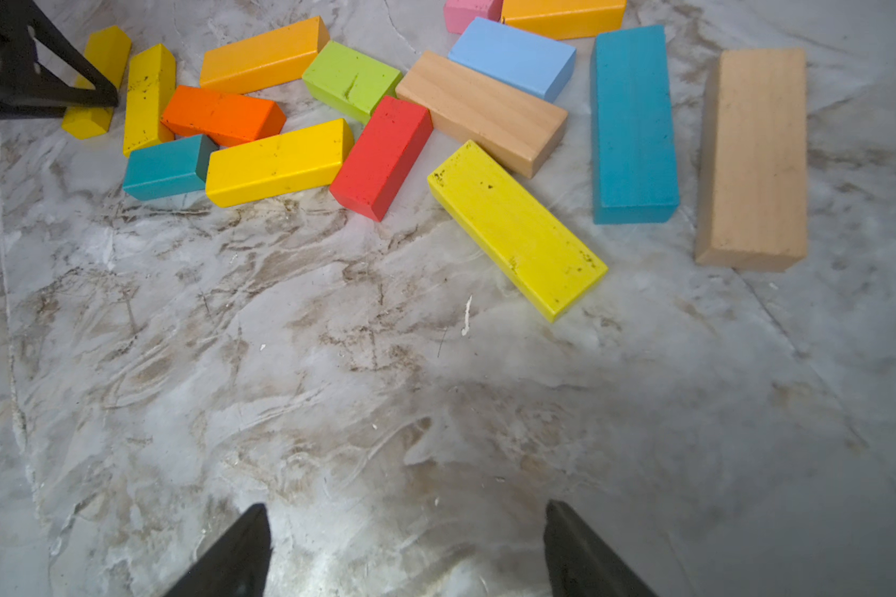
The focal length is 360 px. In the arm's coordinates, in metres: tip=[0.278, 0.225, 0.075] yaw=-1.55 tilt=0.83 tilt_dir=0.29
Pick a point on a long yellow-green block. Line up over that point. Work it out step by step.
Long yellow-green block: pixel (151, 67)
Where the gripper would land: (451, 496)
Error right in the picture ≈ -0.210 m
Error up in the picture ≈ 0.265 m
Picture right, in the arm's axes = (cos(yaw), sin(yaw)) = (cos(-1.55), sin(-1.55)) = (0.021, -1.000)
Picture up, in the arm's axes = (-sin(yaw), cos(yaw)) = (1.000, 0.021)
Move = error right × picture right + error up × picture up = -0.210 × (0.021, -1.000) + 0.265 × (1.000, 0.021) = (0.261, 0.216) m
New position = tip + move = (0.278, 0.225) + (0.261, 0.216) = (0.539, 0.441) m
Distance to move = √(0.261² + 0.216²) = 0.339 m
Lined up before the move (within 0.02 m)? 0.339 ≥ 0.02, so no
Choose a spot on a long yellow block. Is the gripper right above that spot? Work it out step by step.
Long yellow block: pixel (546, 260)
Where the gripper would land: (451, 496)
Error right in the picture ≈ 0.047 m
Error up in the picture ≈ 0.089 m
Picture right, in the arm's axes = (cos(yaw), sin(yaw)) = (cos(-1.55), sin(-1.55)) = (0.021, -1.000)
Picture up, in the arm's axes = (-sin(yaw), cos(yaw)) = (1.000, 0.021)
Move = error right × picture right + error up × picture up = 0.047 × (0.021, -1.000) + 0.089 × (1.000, 0.021) = (0.090, -0.045) m
New position = tip + move = (0.278, 0.225) + (0.090, -0.045) = (0.368, 0.180) m
Distance to move = √(0.090² + (-0.045)²) = 0.101 m
Lined up (within 0.02 m)? 0.101 ≥ 0.02, so no
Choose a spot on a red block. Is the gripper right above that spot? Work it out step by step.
Red block: pixel (390, 145)
Where the gripper would land: (451, 496)
Error right in the picture ≈ -0.024 m
Error up in the picture ≈ 0.160 m
Picture right, in the arm's axes = (cos(yaw), sin(yaw)) = (cos(-1.55), sin(-1.55)) = (0.021, -1.000)
Picture up, in the arm's axes = (-sin(yaw), cos(yaw)) = (1.000, 0.021)
Move = error right × picture right + error up × picture up = -0.024 × (0.021, -1.000) + 0.160 × (1.000, 0.021) = (0.159, 0.027) m
New position = tip + move = (0.278, 0.225) + (0.159, 0.027) = (0.437, 0.252) m
Distance to move = √(0.159² + 0.027²) = 0.161 m
Lined up (within 0.02 m)? 0.161 ≥ 0.02, so no
